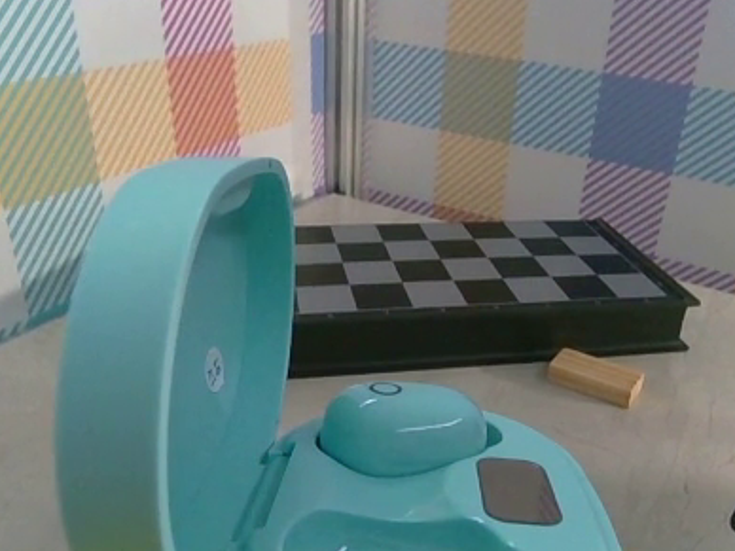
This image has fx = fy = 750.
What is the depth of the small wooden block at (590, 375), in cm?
50.6
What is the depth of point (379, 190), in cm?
92.1
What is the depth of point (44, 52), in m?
0.54
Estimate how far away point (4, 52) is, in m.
0.51
